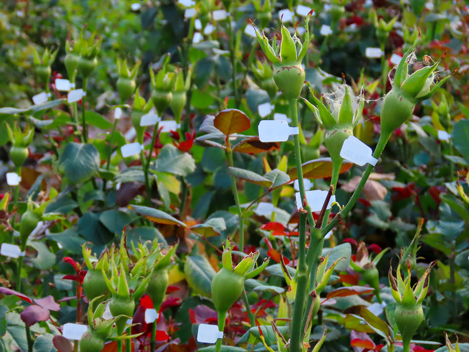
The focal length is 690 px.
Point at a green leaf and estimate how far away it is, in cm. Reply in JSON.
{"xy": [157, 216], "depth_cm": 57.7}
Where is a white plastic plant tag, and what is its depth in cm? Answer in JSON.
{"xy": [314, 200], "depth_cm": 47.8}
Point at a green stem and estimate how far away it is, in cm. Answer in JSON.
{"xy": [236, 198], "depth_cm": 60.5}
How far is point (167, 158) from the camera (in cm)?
73.0
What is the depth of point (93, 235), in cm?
72.7
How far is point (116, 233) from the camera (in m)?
0.708
